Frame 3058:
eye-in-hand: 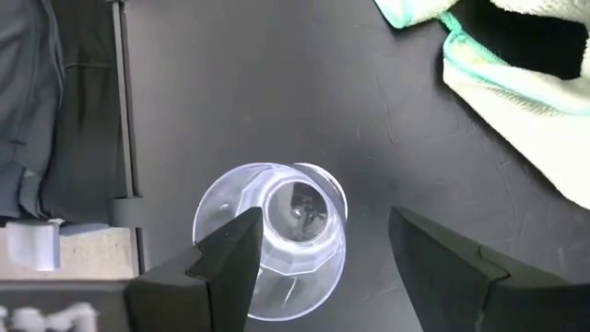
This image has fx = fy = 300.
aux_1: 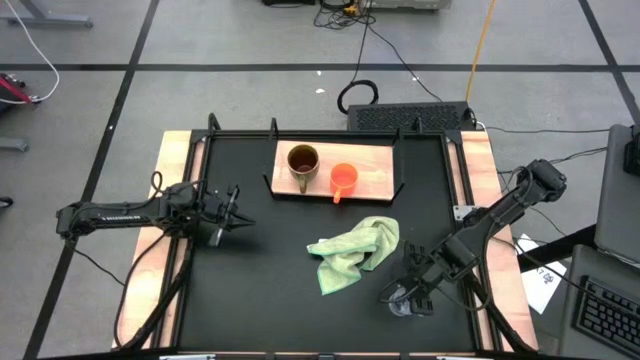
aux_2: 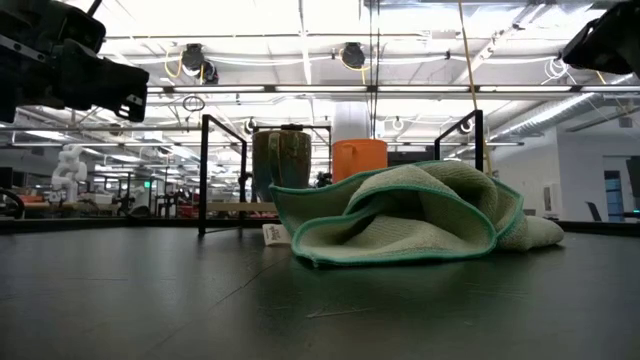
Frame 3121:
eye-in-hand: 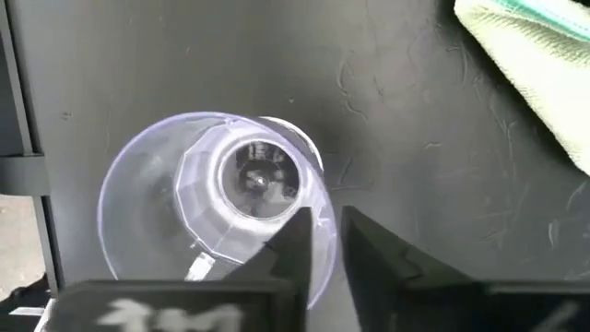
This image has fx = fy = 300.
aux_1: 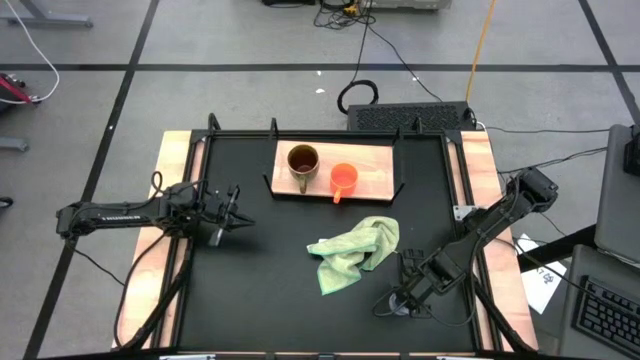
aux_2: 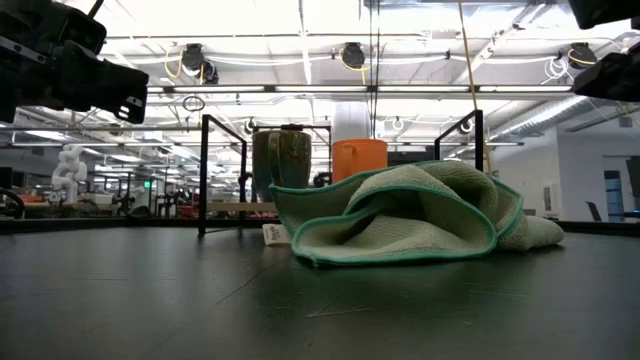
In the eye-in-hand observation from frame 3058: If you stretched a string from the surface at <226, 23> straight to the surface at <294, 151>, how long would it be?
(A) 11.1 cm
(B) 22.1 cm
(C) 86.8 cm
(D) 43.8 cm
A
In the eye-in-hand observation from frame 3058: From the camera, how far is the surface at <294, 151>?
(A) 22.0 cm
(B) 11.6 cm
A
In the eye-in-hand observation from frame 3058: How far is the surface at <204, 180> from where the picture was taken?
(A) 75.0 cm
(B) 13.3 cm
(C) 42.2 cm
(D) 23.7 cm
D
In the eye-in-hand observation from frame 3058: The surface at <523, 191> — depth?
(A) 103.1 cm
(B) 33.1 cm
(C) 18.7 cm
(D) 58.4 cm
C
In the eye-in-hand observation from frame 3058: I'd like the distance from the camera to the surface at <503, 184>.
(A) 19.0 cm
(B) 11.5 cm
A
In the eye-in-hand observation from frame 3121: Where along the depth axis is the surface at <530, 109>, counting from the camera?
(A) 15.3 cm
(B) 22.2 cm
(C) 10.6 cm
A
